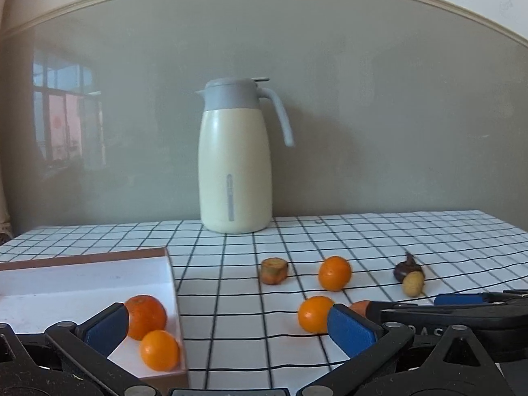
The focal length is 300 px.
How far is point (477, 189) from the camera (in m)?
0.58
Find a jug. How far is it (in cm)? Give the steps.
Pixel: (234, 171)
Endpoints: (244, 78), (247, 232)
Span in pixels = √((247 - 244)² + (232 - 78)²) = 154 px
Real span ≈ 25.9 cm
Distance = focal length × real span / span in pixels = 300 × 25.9 / 154 = 50.5 cm
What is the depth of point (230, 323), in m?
0.27
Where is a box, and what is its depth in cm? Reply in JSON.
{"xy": [30, 296], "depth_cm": 30.5}
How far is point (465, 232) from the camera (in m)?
0.45
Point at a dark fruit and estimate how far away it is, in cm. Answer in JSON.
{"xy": [408, 266], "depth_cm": 30.1}
